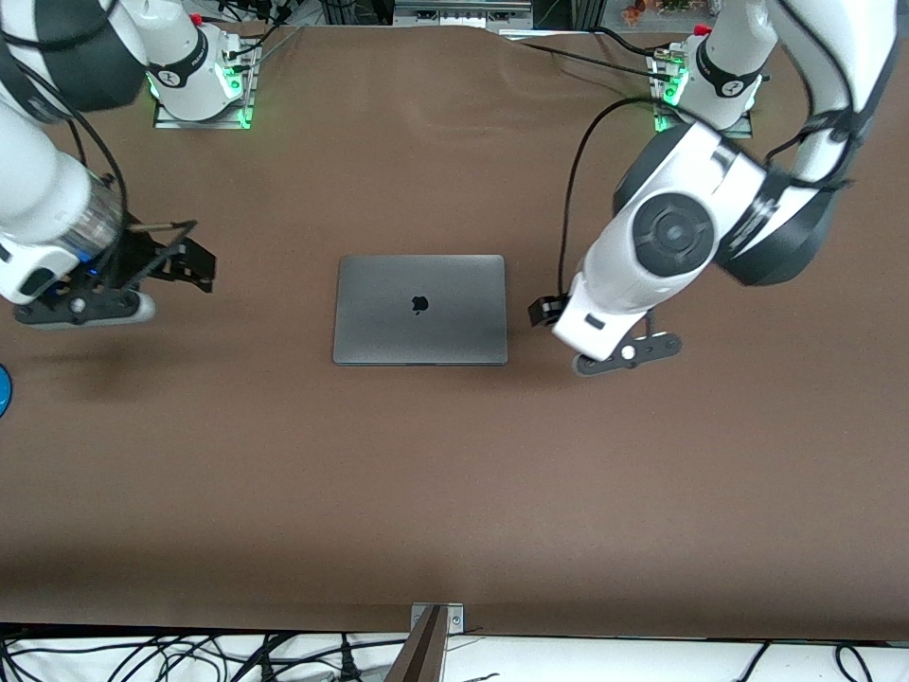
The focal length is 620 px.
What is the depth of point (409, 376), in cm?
108.6
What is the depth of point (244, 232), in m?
1.177
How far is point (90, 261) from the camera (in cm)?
56.0
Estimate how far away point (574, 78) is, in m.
1.287
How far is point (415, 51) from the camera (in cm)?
129.6
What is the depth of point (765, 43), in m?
1.049
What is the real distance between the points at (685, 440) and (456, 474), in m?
0.392
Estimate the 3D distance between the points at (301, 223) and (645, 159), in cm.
78.5
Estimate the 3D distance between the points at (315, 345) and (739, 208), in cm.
76.0
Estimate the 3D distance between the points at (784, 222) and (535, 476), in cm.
61.6
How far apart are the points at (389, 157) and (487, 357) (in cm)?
45.7
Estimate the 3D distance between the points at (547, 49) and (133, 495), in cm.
115.9
